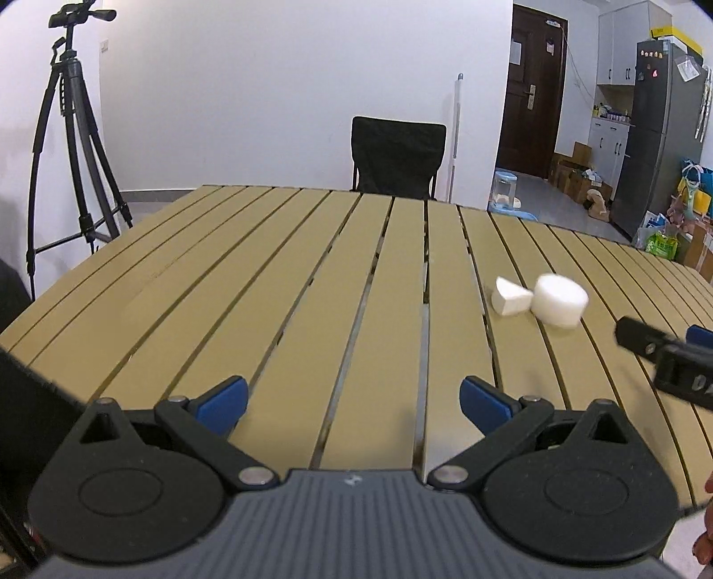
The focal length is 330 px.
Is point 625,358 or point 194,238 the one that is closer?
point 625,358

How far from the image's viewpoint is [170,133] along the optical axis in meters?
1.768

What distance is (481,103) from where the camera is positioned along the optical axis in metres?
1.388

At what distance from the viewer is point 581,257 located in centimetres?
44.2

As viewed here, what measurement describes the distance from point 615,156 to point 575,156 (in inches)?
29.54

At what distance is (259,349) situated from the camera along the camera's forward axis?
0.255 meters

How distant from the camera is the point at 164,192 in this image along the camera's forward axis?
2018 mm

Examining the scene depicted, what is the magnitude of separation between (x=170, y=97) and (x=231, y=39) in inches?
22.71

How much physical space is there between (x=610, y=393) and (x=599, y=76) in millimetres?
4472

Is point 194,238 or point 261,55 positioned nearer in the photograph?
point 194,238

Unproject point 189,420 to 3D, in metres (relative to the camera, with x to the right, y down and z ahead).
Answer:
(-0.045, 0.033, 0.078)

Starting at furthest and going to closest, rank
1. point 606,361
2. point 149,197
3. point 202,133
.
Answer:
point 149,197 → point 202,133 → point 606,361

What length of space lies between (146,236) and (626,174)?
3.307 m

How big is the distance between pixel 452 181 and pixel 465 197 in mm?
117

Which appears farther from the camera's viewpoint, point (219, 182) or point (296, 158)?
point (219, 182)

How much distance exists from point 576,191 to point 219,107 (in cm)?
336.6

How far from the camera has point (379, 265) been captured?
37.7 cm

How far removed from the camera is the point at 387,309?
1.007 ft

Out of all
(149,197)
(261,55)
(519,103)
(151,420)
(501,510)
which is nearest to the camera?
(501,510)

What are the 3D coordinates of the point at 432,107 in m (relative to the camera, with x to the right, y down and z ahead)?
(0.390, -0.970, 1.462)

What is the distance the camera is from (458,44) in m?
1.240

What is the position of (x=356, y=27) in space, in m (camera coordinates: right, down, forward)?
(0.007, -1.381, 1.284)

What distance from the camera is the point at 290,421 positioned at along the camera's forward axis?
202 millimetres
